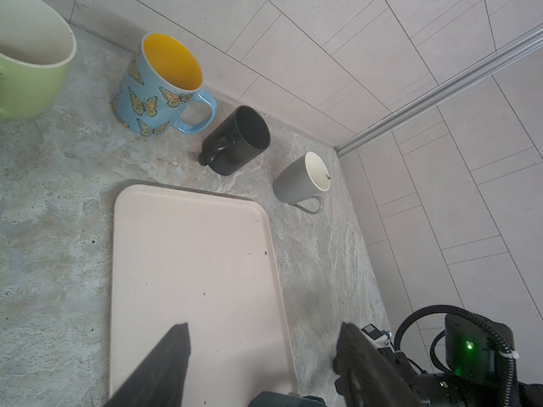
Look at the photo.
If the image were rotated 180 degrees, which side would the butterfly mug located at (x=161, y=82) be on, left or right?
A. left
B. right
B

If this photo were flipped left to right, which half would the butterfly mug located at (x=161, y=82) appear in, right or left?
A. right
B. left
A

